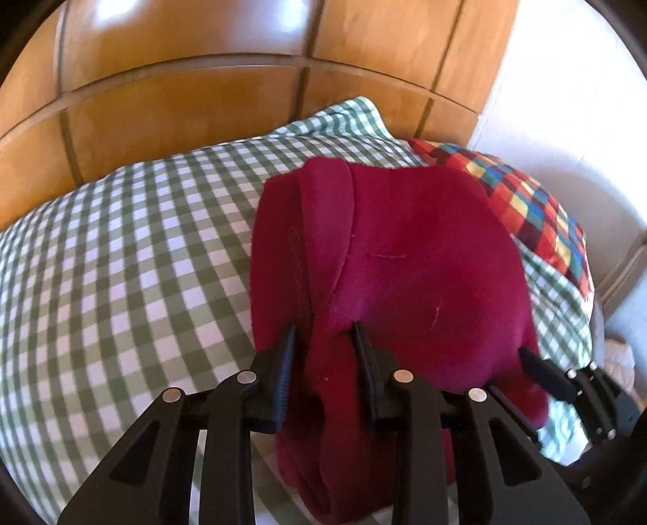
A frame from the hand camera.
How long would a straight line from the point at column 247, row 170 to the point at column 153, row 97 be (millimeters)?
176 millimeters
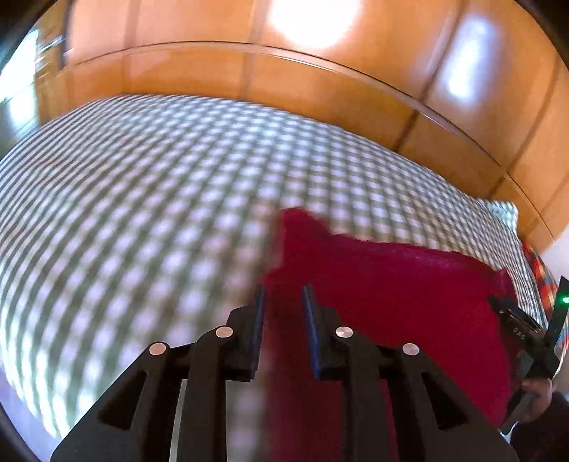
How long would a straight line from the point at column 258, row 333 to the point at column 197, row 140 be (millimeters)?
290 millimeters
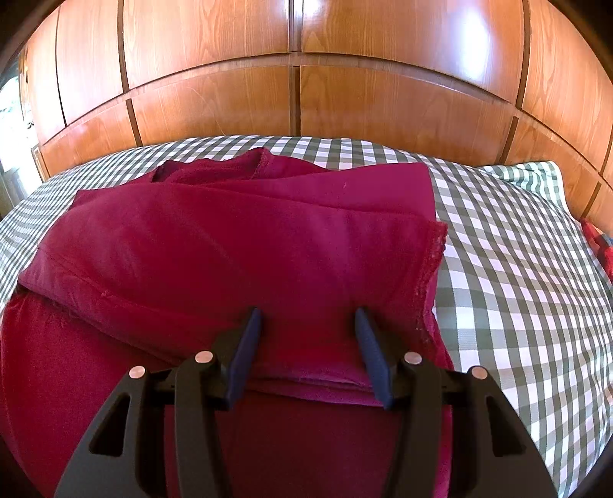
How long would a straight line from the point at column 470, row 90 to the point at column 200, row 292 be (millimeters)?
437 millimeters
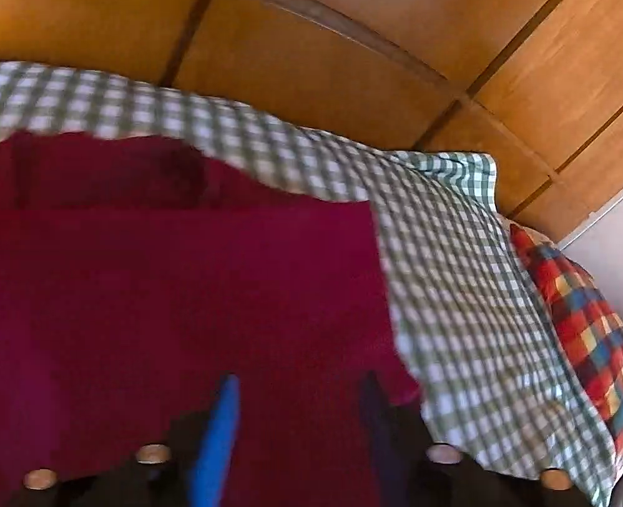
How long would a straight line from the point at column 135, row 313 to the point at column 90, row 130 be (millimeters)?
151 millimeters
